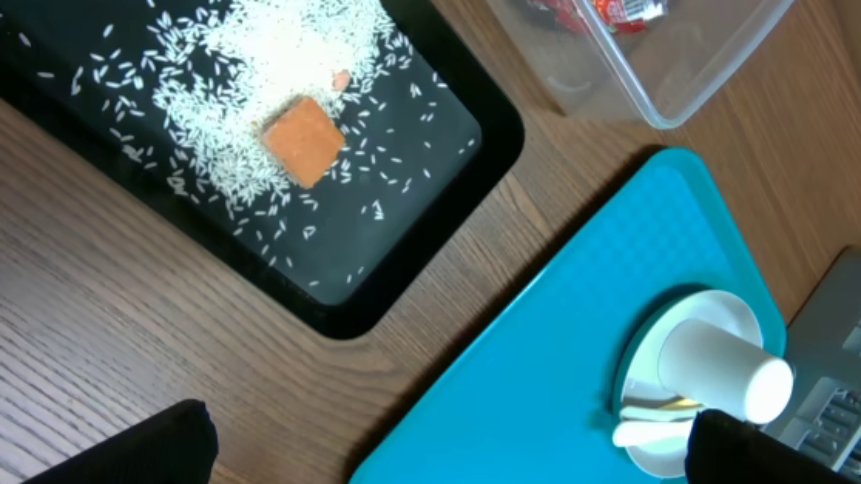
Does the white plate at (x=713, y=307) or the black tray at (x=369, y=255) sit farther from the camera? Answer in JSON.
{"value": "white plate"}
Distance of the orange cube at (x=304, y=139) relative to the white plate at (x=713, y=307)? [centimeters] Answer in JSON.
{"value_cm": 39.8}
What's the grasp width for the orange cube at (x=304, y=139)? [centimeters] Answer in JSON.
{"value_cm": 3.8}
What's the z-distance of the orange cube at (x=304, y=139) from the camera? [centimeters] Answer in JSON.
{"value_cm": 28.5}
